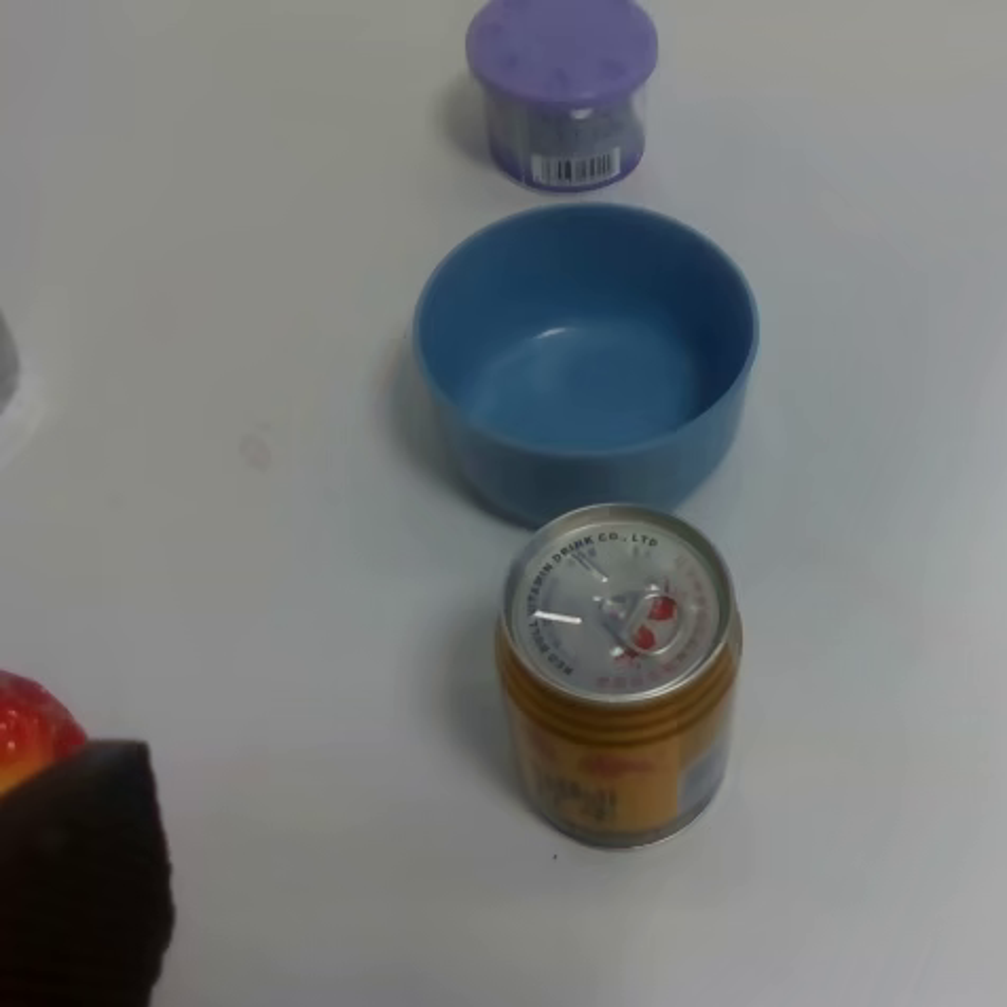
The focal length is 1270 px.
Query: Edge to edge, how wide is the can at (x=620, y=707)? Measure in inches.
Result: 2.4 in
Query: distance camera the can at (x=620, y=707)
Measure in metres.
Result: 0.309 m
